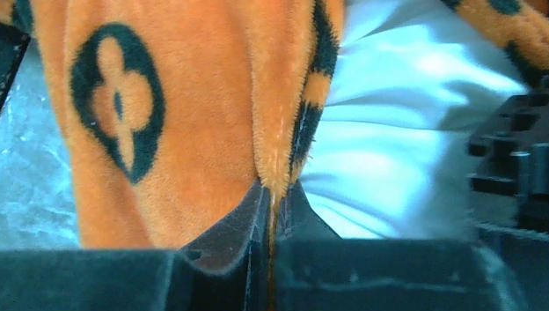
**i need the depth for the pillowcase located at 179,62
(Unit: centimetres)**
About 15.0 cm

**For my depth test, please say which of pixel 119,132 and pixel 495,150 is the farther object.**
Pixel 119,132

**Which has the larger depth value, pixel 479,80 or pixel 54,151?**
Pixel 54,151

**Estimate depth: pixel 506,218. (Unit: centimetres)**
About 7.6 cm

